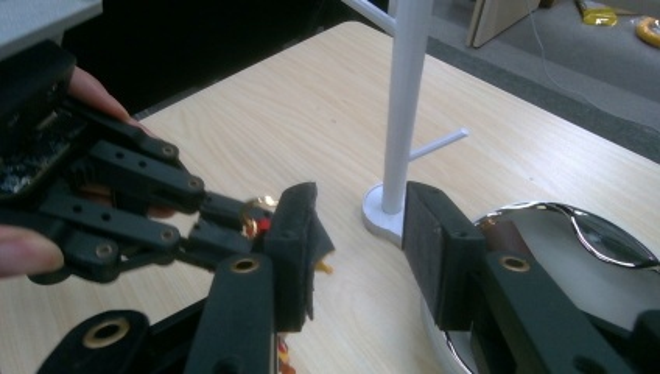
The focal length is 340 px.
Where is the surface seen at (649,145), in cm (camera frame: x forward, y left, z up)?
(127.3, -121.3, 15.6)

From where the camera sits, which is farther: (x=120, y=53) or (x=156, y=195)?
(x=120, y=53)

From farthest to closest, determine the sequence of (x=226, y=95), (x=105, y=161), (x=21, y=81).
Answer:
1. (x=226, y=95)
2. (x=105, y=161)
3. (x=21, y=81)

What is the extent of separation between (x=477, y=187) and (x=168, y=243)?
0.314 metres

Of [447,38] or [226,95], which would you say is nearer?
[226,95]

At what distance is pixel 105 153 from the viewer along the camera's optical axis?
149 mm

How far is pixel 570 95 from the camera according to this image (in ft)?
4.802

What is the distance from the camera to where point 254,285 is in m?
0.060

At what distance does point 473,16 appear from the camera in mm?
1596

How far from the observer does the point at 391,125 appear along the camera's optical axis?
0.818 feet

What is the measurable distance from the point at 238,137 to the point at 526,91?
1.504 m

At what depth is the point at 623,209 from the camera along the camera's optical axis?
331 mm

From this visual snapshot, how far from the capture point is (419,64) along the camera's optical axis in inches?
8.22

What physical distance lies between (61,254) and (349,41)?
0.523 metres

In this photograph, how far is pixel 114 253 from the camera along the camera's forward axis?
12.7 cm

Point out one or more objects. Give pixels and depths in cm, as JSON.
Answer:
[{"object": "bowl", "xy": [576, 234], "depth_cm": 19.4}]

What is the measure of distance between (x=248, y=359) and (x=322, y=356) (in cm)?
24.7

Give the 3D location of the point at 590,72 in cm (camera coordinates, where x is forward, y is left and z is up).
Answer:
(155.3, -120.8, 52.9)
